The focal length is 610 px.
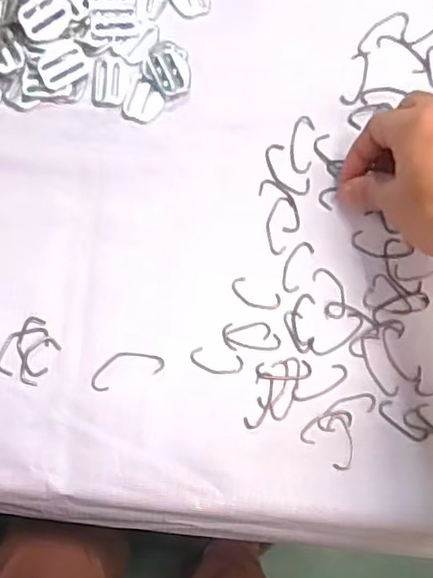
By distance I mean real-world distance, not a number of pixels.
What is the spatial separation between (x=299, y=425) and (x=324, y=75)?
0.230 meters

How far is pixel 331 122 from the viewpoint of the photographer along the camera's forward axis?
17.12 inches

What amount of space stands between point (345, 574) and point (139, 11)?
97.0 cm

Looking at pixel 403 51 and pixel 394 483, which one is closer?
pixel 394 483

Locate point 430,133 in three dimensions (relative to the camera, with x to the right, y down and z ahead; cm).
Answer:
(10.5, -7.2, 34.2)

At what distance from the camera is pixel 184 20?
457 millimetres

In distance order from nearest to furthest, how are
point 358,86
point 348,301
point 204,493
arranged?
point 204,493 < point 348,301 < point 358,86

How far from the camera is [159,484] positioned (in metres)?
0.346

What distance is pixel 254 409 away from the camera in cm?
36.7

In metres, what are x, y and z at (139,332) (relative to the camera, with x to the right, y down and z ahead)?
(-0.048, 0.029, 0.379)

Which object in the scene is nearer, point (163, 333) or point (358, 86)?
point (163, 333)

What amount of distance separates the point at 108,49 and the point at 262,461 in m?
0.286

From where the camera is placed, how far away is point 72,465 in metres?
0.347

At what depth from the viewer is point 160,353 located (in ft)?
1.228

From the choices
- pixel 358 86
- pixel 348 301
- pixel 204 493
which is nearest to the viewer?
pixel 204 493

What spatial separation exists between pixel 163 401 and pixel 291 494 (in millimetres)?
95

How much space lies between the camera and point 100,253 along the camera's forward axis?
39.6 cm

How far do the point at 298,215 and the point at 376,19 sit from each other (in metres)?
0.146

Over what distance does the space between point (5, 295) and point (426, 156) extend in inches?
9.73

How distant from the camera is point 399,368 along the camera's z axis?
38.4 cm

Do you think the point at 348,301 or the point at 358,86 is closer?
the point at 348,301

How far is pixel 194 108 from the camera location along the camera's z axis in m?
0.434

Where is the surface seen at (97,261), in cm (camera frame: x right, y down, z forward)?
(-7.6, -1.4, 39.4)
